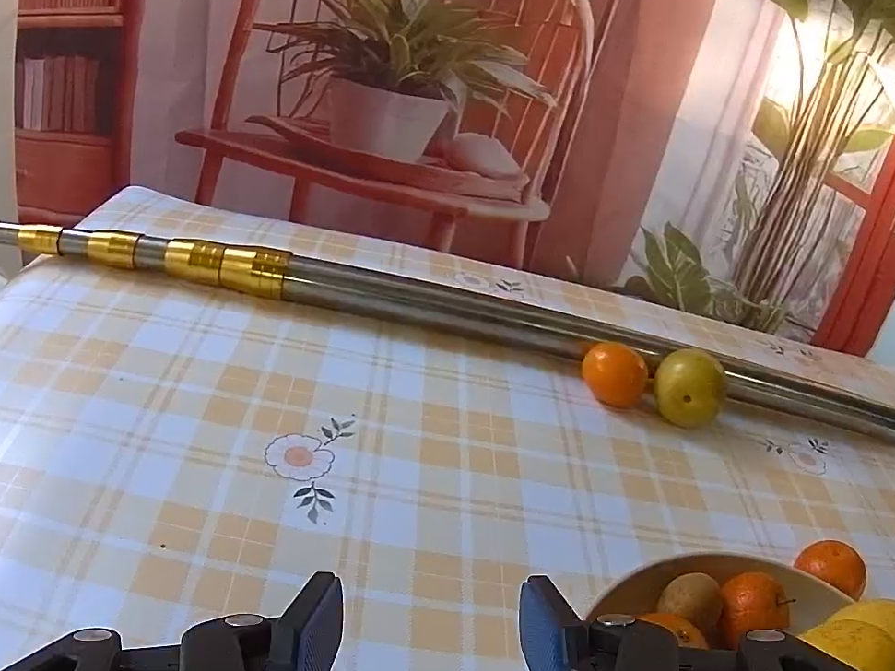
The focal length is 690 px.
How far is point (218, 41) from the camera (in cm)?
70.1
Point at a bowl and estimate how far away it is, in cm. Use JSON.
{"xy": [816, 603], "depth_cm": 26.8}
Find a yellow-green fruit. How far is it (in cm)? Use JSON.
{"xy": [688, 379], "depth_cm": 37.9}
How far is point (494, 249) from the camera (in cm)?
83.6
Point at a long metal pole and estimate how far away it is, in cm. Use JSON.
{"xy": [278, 275], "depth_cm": 40.4}
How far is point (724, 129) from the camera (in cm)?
70.3
